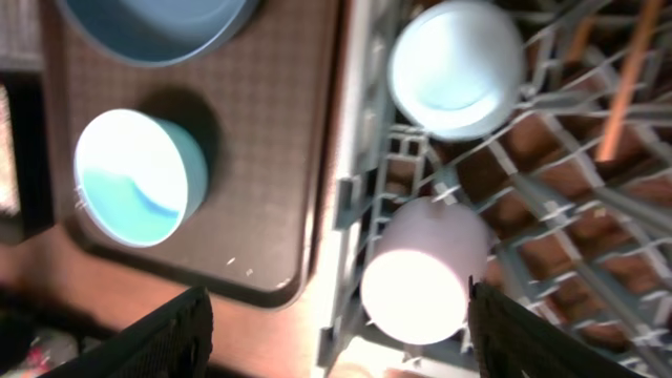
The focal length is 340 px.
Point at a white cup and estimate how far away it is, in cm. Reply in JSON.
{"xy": [433, 247], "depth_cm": 18.2}
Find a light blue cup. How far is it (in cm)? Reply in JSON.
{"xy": [141, 172], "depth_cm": 34.2}
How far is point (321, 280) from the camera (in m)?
0.32
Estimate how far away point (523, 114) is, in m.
0.23
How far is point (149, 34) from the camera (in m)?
0.30
